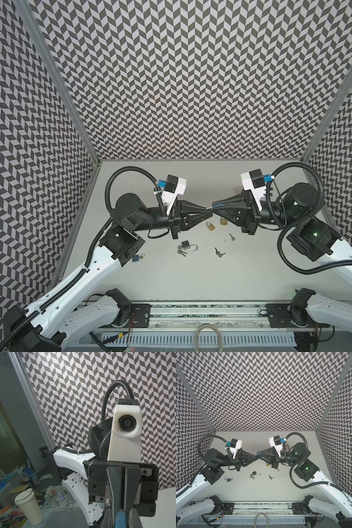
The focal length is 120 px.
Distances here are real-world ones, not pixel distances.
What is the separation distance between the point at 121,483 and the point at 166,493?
0.669 meters

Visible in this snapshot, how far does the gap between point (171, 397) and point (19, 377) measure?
73.3 cm

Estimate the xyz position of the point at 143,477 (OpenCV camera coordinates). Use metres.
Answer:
(0.078, 0.049, 0.155)

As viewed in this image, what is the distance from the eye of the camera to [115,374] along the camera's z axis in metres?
0.596

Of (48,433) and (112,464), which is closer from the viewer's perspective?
(112,464)

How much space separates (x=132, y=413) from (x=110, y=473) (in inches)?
2.62

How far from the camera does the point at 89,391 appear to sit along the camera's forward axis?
64.3 cm

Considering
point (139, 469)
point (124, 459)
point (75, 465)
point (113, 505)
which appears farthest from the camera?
point (75, 465)

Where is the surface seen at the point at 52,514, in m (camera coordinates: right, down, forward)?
(-0.204, 0.424, 0.782)

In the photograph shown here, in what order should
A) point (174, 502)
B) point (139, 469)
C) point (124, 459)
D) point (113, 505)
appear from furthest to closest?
point (174, 502) → point (124, 459) → point (139, 469) → point (113, 505)

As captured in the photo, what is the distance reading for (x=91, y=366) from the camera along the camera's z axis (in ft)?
2.010

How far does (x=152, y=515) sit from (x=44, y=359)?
2.376ft

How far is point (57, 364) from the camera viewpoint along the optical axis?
2.126 feet

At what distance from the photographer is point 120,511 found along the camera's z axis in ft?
0.300

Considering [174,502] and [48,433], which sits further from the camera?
[48,433]

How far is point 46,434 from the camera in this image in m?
0.731

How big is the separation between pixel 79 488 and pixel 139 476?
38.0cm

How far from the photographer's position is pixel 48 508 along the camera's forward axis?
85.0cm

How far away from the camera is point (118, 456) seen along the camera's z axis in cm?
16.1

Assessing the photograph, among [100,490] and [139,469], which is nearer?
[139,469]

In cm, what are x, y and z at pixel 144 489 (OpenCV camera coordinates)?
(7.6, 6.3, 15.0)

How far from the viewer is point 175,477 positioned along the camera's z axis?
64.3 centimetres

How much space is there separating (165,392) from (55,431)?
0.607 metres
